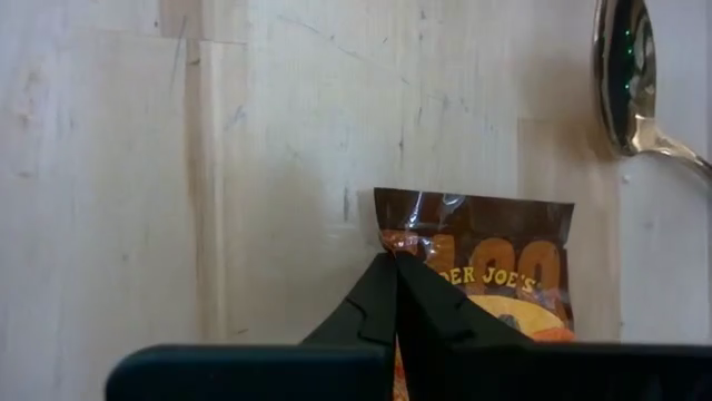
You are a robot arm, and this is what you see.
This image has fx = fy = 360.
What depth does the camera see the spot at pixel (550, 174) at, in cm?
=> 12.0 cm.
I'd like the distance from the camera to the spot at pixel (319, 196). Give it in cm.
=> 10.2 cm.
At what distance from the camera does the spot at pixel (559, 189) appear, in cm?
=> 12.1 cm.
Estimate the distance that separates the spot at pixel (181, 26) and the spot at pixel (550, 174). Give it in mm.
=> 119 mm.
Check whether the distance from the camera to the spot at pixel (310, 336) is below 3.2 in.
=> Yes.
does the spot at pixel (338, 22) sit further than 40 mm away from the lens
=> Yes.
